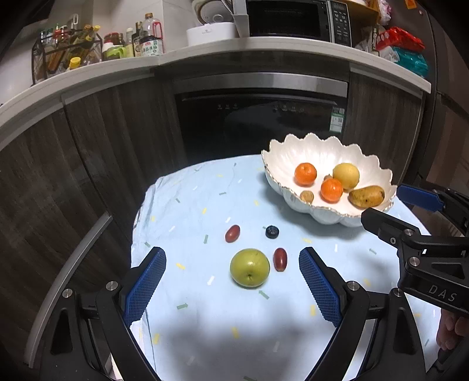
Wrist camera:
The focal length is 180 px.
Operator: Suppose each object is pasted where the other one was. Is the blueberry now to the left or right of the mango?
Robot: Right
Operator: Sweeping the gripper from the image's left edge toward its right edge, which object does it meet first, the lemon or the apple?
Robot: The apple
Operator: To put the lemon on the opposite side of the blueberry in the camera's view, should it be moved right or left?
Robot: Left
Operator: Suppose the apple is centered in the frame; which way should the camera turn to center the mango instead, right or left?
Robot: Right
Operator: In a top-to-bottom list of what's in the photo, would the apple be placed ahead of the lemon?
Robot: No
